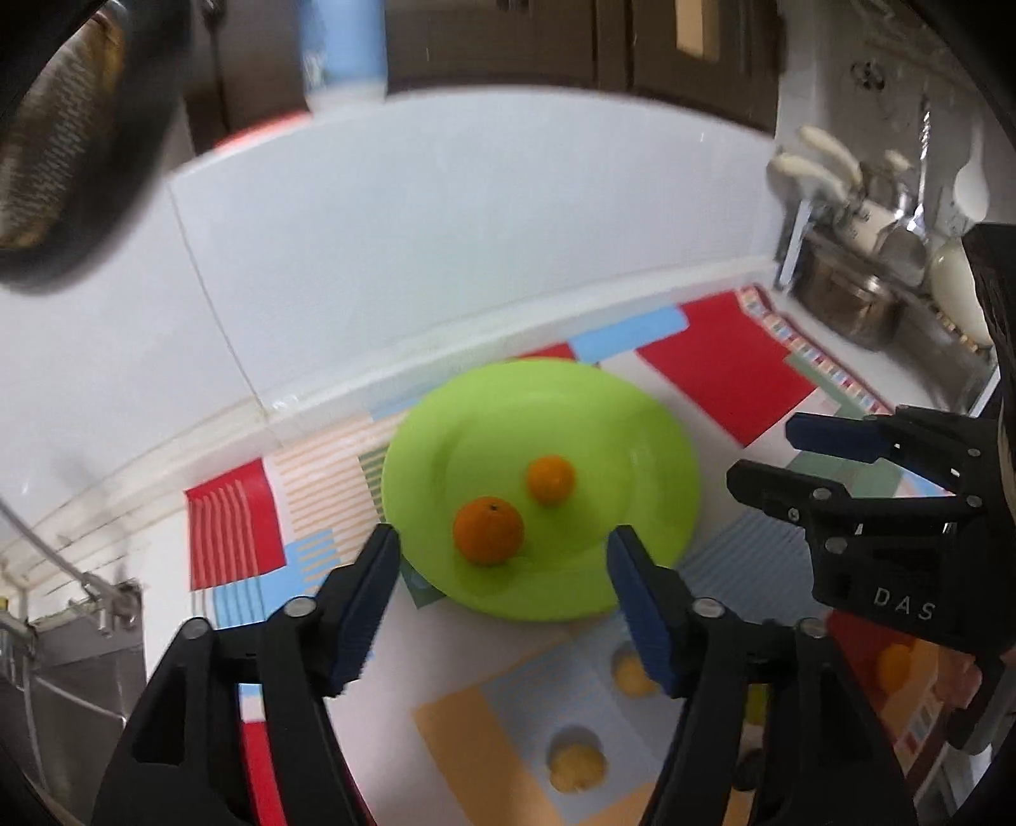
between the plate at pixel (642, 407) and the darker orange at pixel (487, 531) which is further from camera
The more distant is the plate.
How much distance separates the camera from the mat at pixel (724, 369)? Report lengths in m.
I'd estimate 0.35 m.
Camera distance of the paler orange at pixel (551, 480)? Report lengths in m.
About 0.24 m from the camera.
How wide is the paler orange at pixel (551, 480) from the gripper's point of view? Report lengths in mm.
Approximately 32 mm.
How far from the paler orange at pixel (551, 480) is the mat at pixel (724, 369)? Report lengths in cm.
Around 24 cm.
